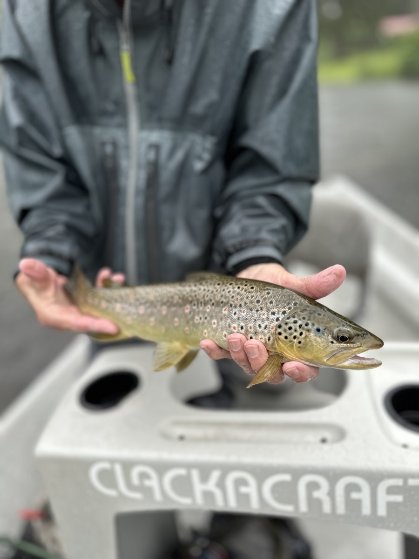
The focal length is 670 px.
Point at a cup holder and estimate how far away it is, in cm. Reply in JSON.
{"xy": [109, 390], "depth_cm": 102.9}
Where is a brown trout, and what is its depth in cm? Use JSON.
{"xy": [224, 318], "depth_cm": 71.2}
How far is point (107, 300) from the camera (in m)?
0.871
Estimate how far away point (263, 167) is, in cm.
89.0
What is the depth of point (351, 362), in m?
0.622
